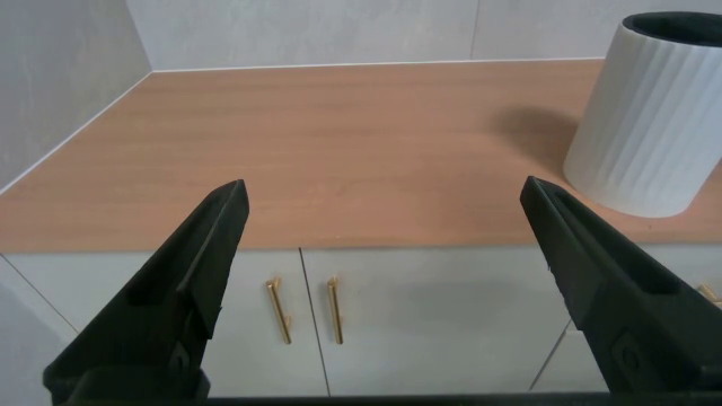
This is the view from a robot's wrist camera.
Which has more distance from the camera: the surface at x=178, y=115 or the holder at pixel x=648, y=113? surface at x=178, y=115
In this picture, how far from the camera is the surface at x=51, y=306? Give it in mm. A rough figure will do. 581
The surface at x=423, y=40 is how far from the camera? Give it in mm. A rough figure will do. 854
Which has the larger distance to the camera, the surface at x=311, y=122 or the surface at x=547, y=144? surface at x=311, y=122
